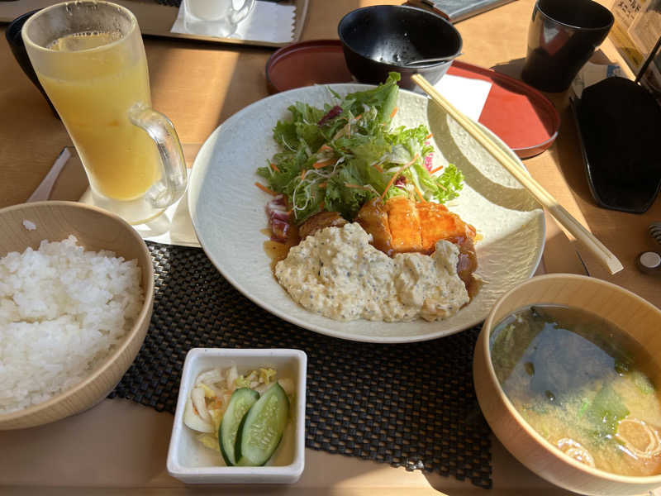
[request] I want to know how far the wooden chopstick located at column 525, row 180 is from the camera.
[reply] 463 mm
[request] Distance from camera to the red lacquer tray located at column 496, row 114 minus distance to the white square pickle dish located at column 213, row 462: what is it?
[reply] 239 mm
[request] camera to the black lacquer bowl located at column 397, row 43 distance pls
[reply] 594 mm
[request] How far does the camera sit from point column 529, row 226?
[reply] 447 mm
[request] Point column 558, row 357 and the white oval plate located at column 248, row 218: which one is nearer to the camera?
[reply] point column 558, row 357
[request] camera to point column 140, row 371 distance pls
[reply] 382 mm
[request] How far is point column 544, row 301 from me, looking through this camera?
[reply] 377 mm
